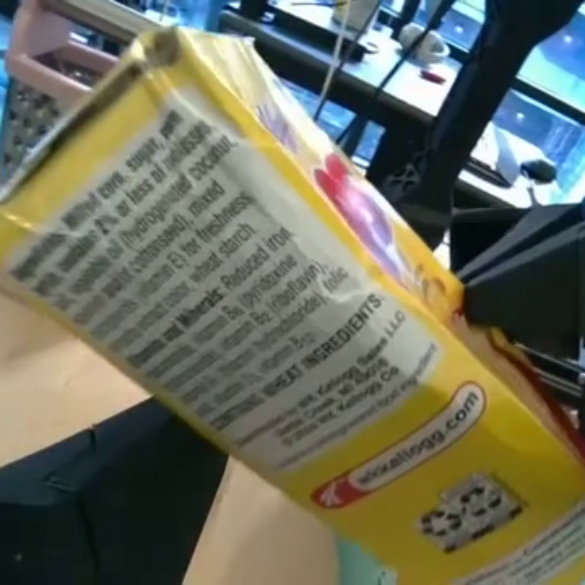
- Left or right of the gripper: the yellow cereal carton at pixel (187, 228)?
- left
